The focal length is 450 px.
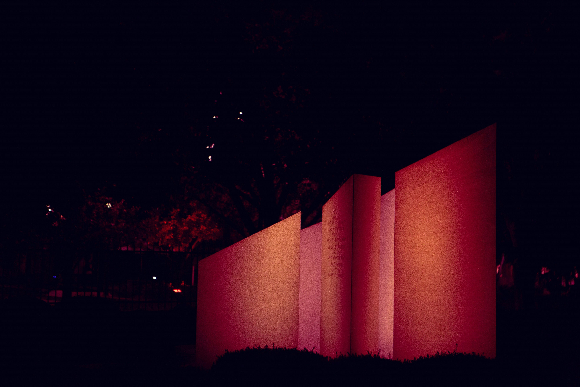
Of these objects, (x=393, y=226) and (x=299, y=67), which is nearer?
(x=393, y=226)

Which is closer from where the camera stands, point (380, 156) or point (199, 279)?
point (199, 279)

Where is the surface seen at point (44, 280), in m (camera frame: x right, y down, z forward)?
(-12.08, 4.25, 22.27)

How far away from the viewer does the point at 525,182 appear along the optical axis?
10.5m

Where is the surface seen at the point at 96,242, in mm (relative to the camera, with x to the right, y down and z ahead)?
(-9190, 2310, 21484)

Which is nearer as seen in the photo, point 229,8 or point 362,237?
point 362,237

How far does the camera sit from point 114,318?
435 inches

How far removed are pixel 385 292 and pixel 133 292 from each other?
60.9 feet

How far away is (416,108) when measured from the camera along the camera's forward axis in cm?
1173

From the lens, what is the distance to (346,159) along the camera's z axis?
12.8m

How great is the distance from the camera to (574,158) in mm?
9625

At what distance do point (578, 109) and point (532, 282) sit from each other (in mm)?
4286

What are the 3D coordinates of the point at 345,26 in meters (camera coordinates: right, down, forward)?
(1.44, -4.36, 11.84)

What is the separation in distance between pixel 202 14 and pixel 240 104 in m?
2.54

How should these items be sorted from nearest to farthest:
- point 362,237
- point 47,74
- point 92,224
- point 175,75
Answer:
point 362,237, point 47,74, point 175,75, point 92,224

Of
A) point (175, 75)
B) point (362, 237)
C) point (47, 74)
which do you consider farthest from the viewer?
point (175, 75)

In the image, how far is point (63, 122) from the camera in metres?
10.4

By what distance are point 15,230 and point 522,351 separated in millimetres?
14624

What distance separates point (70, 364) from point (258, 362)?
199 inches

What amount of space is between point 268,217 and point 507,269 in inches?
346

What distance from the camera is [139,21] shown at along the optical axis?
1096cm

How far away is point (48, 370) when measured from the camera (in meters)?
7.81

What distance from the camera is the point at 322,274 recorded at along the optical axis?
24.3 feet
